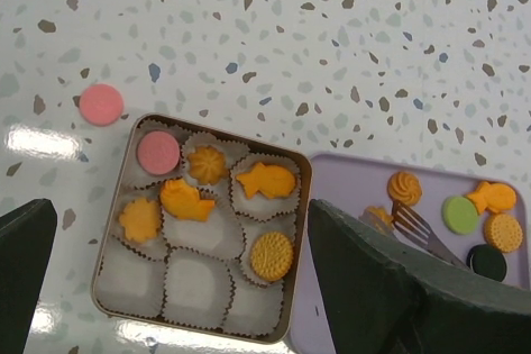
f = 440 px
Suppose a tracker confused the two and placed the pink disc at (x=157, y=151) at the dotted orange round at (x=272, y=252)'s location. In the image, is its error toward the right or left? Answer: Right
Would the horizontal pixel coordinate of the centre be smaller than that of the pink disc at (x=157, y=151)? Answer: No
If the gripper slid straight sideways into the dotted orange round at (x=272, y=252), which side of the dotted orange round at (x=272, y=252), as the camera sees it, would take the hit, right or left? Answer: Left
